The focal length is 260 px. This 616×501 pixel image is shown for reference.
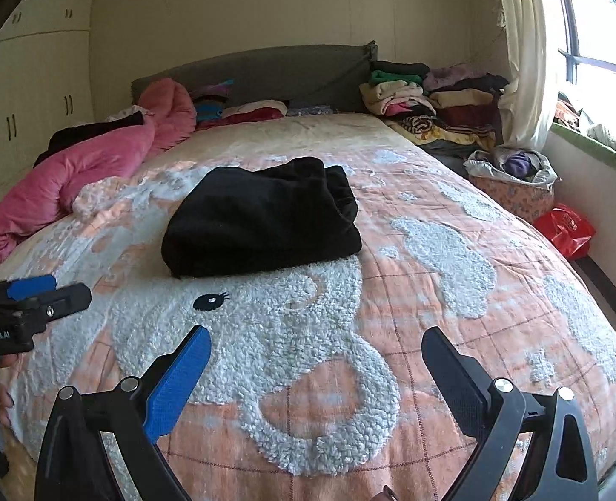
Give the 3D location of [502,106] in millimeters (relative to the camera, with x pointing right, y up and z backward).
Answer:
(1231, 934, -1129)

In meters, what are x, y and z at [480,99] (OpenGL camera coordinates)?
(1.119, 1.007, -1.220)

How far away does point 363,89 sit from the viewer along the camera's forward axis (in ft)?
5.293

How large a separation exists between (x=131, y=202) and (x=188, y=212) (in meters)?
0.323

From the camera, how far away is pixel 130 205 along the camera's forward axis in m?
0.435

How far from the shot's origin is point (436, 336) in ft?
0.307

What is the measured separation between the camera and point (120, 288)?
0.227 m

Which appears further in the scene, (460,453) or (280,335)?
(280,335)

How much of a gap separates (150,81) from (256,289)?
2450mm

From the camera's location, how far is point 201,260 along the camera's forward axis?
236 millimetres

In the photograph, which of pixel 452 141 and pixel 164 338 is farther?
pixel 452 141

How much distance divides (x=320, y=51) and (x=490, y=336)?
2168 millimetres

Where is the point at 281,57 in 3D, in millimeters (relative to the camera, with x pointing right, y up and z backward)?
(-216, 1491, -1616)

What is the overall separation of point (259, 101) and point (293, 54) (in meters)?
0.503

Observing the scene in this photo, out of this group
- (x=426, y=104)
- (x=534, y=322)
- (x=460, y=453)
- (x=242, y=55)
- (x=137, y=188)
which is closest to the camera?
(x=460, y=453)

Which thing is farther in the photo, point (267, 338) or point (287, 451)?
point (267, 338)

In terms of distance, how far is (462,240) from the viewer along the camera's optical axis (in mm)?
266

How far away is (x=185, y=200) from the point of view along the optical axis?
0.878 ft

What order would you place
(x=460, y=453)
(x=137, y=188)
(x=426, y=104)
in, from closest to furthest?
(x=460, y=453) → (x=137, y=188) → (x=426, y=104)

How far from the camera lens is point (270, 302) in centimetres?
20.3

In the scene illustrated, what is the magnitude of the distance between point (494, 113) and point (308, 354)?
1887 millimetres

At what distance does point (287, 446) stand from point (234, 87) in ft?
6.885

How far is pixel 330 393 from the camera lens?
140mm
